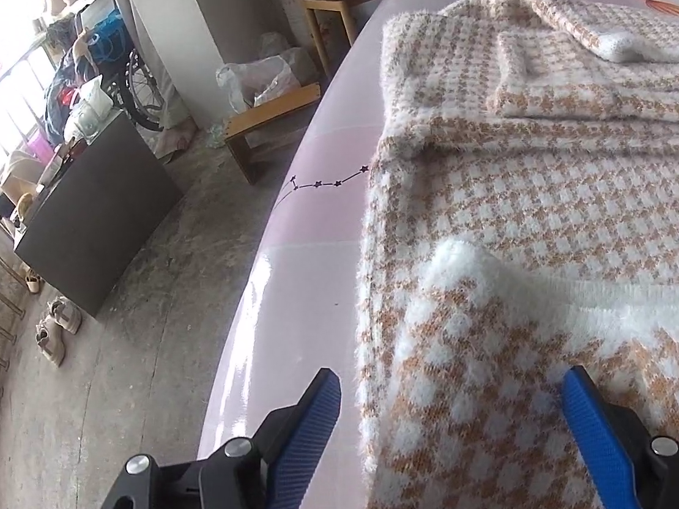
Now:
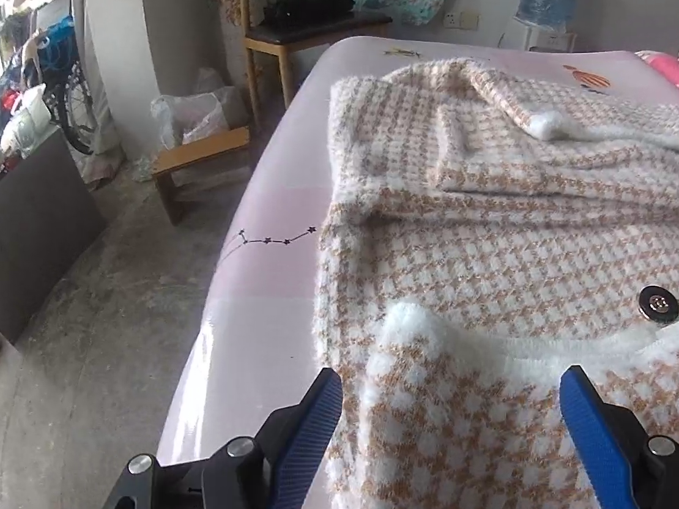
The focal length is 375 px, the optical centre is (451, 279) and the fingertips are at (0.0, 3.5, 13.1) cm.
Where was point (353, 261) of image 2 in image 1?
[404, 198]
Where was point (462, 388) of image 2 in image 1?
[514, 342]
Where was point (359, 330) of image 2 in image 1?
[407, 272]
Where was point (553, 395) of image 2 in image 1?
[623, 353]
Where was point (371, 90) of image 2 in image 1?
[424, 24]
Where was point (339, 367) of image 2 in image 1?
[380, 314]
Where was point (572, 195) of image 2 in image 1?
[651, 119]
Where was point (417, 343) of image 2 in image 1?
[462, 287]
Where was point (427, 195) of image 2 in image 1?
[485, 122]
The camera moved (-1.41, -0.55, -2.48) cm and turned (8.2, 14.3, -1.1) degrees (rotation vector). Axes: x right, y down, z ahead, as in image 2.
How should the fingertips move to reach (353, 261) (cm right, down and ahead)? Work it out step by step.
Match in image 1: (404, 198)
Lens distortion: small
Corrected for the turn = (404, 198) rotated by (-8.2, -14.3, 1.1) degrees = (307, 248)
Disparity in x = 307 − 353 = -46 px
Pixels from centre = 307 − 451 = -144 px
Depth = (focal length × move right − pixels from centre × move ahead) / disparity = (375 × (-1.41) − (-144) × (-2.48)) / (-46) = (-528.75 − 357.12) / (-46) = -885.87 / (-46) = 19.3 cm
Right of the camera ≈ -5.2 cm
Down from the camera ≈ -1.0 cm
Offset = (right, down, depth) − fingertips = (-5.2, -1.0, 19.3) − (0.0, 3.5, 13.1) = (-5.2, -4.5, 6.2) cm
Would the fingertips close on that exact spot? no
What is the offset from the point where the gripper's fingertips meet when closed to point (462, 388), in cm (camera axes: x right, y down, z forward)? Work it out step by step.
Match in image 1: (514, 342)
Lens distortion: small
Corrected for the turn = (514, 342) rotated by (-8.2, -14.3, 1.1) degrees = (418, 399)
Disparity in x = 418 − 462 = -44 px
Pixels from centre = 418 − 451 = -33 px
Depth = (focal length × move right − pixels from centre × move ahead) / disparity = (375 × (-1.41) − (-33) × (-2.48)) / (-44) = (-528.75 − 81.84) / (-44) = -610.59 / (-44) = 13.9 cm
Right of the camera ≈ 0.4 cm
Down from the camera ≈ 4.2 cm
Offset = (right, down, depth) − fingertips = (0.4, 4.2, 13.9) − (0.0, 3.5, 13.1) = (0.4, 0.7, 0.8) cm
Would the fingertips close on that exact spot? maybe
